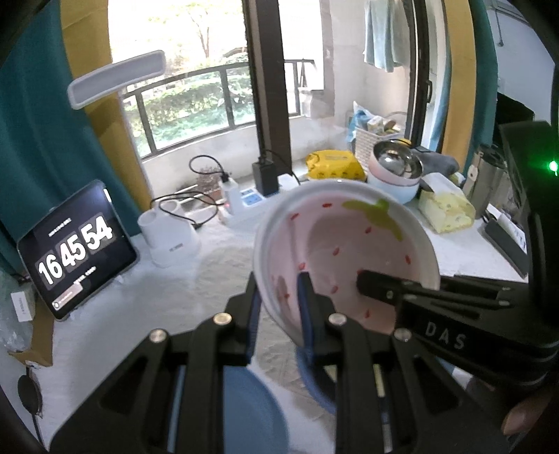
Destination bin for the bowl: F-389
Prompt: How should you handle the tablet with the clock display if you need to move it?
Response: Grip it gently by its edges and avoid pressing on the screen.

Prompt: how far is the point at (288, 320) from the pink bowl seen at (349, 258) in real life
Measure in centimeters. Roughly is fine. Leave out the unit.
Response: 9

Prompt: which of the point at (419, 256) and the point at (124, 86) does the camera see from farther away
Response: point at (124, 86)

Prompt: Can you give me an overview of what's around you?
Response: A black gripper is in front of a bowl with a pink inside, above a pale work surface with blue bowls on it. A tablet stands on the left, and yellow packages, stacked bowls and cables sit toward the back. Behind them are a large window and teal and yellow curtains.

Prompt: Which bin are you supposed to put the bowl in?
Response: Bin F-389.

Prompt: Estimate the distance between the camera and the pink bowl seen at (349, 258). Measure in centimeters. Roughly is fine. Leave out the unit.
Response: 17

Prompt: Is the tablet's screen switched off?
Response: No, it's on.

